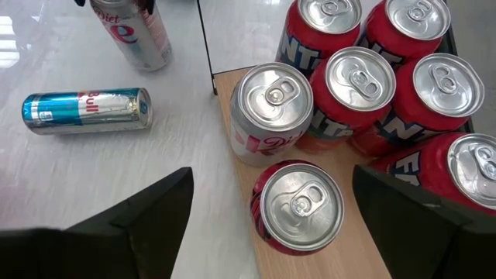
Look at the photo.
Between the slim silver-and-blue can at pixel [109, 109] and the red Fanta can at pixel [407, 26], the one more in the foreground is the red Fanta can.
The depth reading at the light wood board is 10.5 inches.
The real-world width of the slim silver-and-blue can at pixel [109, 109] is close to 2.0 inches.
